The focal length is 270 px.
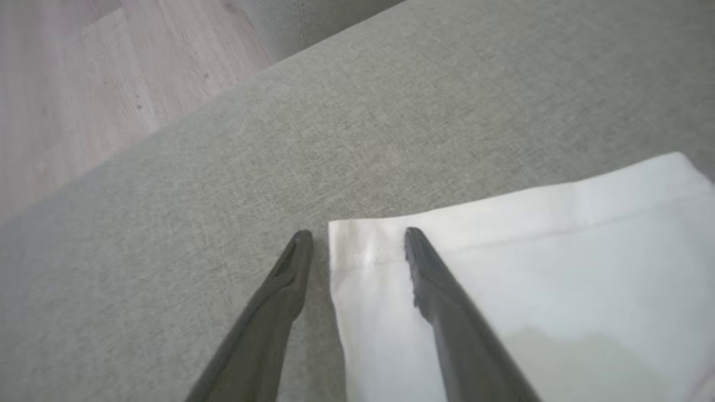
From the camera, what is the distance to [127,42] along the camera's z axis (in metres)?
0.621

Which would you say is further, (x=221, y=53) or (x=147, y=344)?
(x=221, y=53)

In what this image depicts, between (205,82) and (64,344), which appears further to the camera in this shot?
(205,82)

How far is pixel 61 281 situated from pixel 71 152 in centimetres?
68.6

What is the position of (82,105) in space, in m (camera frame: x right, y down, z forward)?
(-0.627, -0.245, 0.590)

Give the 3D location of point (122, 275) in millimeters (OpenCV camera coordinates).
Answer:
(-99, 26, 112)

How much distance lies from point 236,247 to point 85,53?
0.906m

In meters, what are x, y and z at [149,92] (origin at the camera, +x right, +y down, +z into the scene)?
(-0.455, -0.266, 0.583)

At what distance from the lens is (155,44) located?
0.612m

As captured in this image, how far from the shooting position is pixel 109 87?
59.5cm

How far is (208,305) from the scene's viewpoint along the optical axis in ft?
0.334

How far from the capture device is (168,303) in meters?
0.105

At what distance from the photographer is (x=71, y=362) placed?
0.341 ft

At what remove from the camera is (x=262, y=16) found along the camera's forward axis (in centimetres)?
30.5

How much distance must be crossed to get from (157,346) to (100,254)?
5.2 centimetres

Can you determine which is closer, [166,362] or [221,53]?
[166,362]

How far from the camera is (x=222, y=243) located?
107 mm

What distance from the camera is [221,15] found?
24.23 inches

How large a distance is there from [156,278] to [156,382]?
3.9cm

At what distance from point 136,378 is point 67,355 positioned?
37mm

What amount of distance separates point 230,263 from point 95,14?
99.0cm
